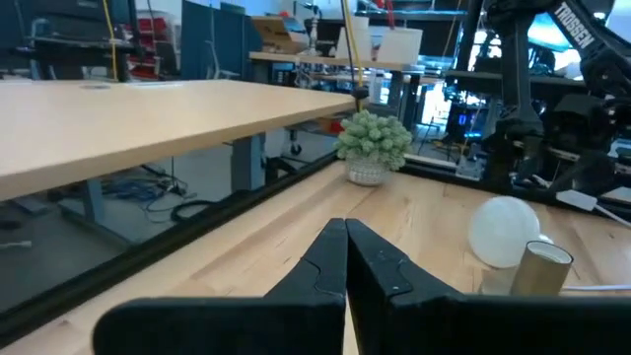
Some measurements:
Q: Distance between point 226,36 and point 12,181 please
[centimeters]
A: 249.3 cm
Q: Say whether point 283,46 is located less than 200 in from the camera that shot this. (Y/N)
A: Y
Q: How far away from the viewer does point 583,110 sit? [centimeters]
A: 49.3 cm
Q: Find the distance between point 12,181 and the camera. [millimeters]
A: 334 mm
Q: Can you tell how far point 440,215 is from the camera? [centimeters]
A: 56.8 cm
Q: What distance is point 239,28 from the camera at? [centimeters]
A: 257.0 cm
